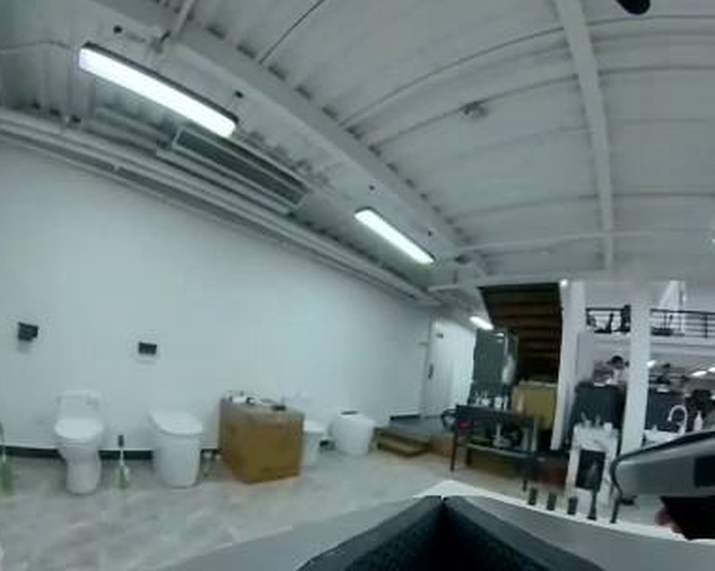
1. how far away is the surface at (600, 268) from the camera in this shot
About 282.6 centimetres from the camera.
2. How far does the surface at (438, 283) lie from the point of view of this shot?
Maybe 468.9 centimetres.
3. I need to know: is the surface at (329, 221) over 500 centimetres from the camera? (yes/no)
No
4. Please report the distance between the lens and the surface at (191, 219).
302.3 centimetres.
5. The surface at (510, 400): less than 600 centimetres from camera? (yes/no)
Yes
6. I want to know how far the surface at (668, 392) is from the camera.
Its depth is about 180.7 centimetres.
